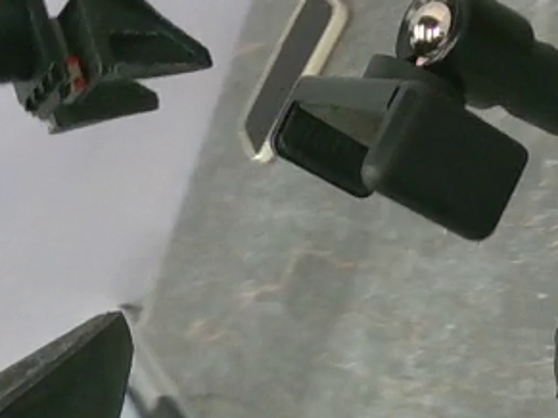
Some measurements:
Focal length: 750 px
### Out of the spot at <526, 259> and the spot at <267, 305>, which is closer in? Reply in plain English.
Pretty sure it's the spot at <526, 259>.

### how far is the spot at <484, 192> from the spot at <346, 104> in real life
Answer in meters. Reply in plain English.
Somewhere around 0.040 metres.

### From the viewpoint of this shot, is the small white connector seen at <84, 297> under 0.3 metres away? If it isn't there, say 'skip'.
skip

